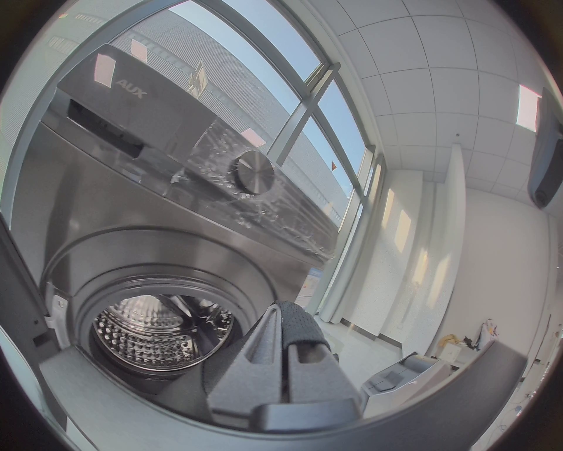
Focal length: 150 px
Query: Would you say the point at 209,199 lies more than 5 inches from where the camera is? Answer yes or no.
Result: yes
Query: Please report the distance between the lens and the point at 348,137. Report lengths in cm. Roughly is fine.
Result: 181 centimeters
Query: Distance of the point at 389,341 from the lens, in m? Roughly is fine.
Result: 1.60 meters
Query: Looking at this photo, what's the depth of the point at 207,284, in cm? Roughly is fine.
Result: 20 centimeters
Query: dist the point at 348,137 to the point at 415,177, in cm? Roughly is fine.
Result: 154 centimeters
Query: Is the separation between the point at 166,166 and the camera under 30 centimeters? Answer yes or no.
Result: yes
